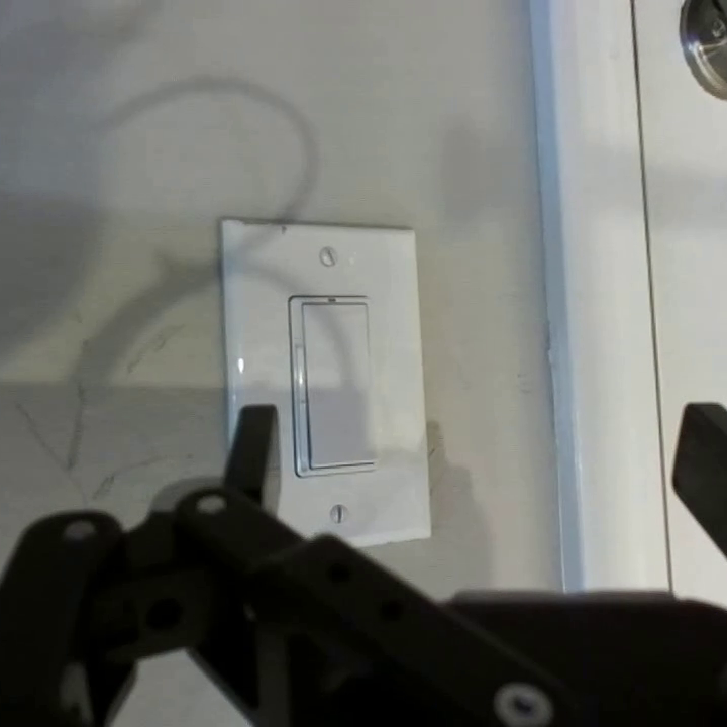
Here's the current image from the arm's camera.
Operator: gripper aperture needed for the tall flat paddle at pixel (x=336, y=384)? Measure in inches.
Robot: 1.2 inches
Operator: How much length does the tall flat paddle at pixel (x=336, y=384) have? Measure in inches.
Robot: 2.6 inches
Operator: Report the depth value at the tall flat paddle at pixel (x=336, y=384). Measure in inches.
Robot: 10.9 inches
